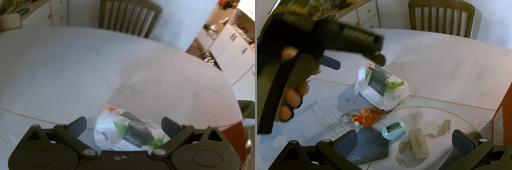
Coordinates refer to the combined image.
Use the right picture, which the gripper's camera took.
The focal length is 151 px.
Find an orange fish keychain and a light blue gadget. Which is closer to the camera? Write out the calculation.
Orange fish keychain: pixel (366, 118), depth ≈ 25.2 cm
Light blue gadget: pixel (394, 129), depth ≈ 22.7 cm
Comparison: 22.7 < 25.2
Answer: light blue gadget
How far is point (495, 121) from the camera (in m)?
0.22
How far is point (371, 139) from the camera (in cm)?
23.7
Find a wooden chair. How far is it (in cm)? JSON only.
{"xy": [442, 2], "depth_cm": 83.9}
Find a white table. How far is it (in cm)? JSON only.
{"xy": [456, 66], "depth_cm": 35.2}
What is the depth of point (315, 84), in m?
0.34
